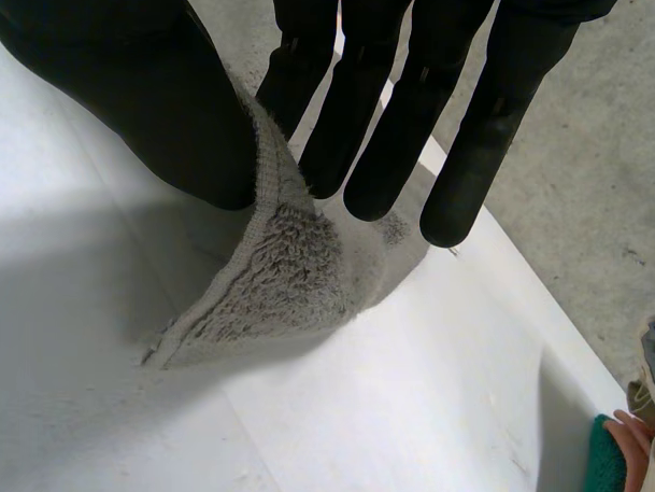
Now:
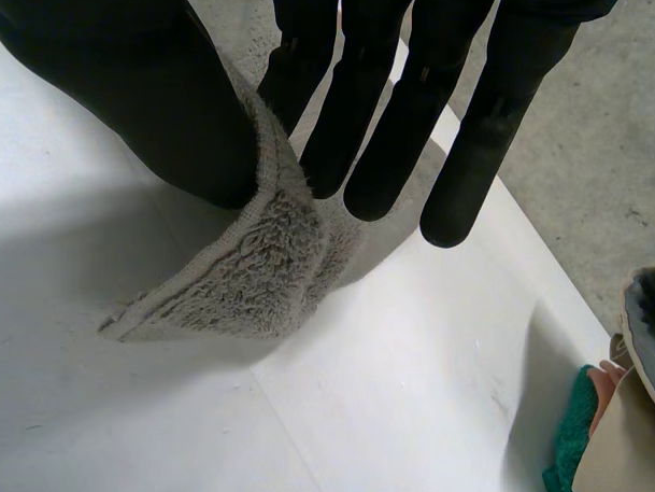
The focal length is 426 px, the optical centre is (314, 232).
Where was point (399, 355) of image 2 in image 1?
[415, 420]
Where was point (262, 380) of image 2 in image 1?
[273, 465]
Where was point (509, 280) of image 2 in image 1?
[514, 325]
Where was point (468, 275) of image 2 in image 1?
[475, 322]
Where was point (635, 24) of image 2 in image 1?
[618, 69]
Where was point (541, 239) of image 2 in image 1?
[539, 279]
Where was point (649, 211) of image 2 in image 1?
[645, 250]
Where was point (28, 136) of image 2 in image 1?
[11, 191]
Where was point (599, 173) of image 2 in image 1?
[593, 213]
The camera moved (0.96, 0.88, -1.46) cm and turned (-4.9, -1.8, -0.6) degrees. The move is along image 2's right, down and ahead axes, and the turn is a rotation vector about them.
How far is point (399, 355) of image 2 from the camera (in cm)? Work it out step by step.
Match in image 1: (415, 420)
Lens distortion: small
With the camera's turn undone = (415, 420) rotated by (4.9, 1.8, 0.6) degrees = (424, 380)
Disparity in x = 424 − 399 = 25 px
Pixels from centre = 424 − 314 = 110 px
Depth = (focal length × move right − pixels from centre × move ahead) ÷ disparity = (426 × 0.96 − 110 × (-1.46)) ÷ 25 = (408.96 − (-160.6)) ÷ 25 = 569.56 ÷ 25 = 22.8 cm
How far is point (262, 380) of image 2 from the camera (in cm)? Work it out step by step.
Match in image 1: (273, 465)
Lens distortion: small
With the camera's turn undone = (273, 465) rotated by (4.9, 1.8, 0.6) degrees = (286, 419)
Disparity in y = 419 − 380 = 39 px
Pixels from centre = 419 − 232 = 187 px
Depth = (focal length × move down − pixels from centre × move ahead) ÷ disparity = (426 × 0.88 − 187 × (-1.46)) ÷ 39 = (374.88 − (-273.02)) ÷ 39 = 647.9 ÷ 39 = 16.6 cm
